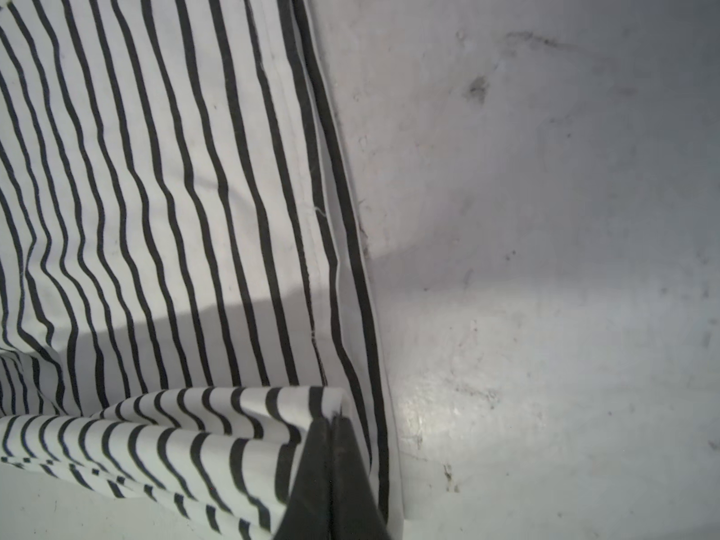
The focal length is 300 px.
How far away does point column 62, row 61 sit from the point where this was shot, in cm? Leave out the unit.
15.5
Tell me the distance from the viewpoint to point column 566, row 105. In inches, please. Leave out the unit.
4.3
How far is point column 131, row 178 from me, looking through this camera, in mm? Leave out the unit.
158
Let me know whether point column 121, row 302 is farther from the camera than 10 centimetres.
yes
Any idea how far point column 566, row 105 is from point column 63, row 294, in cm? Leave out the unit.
29.3
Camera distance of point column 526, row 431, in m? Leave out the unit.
0.135
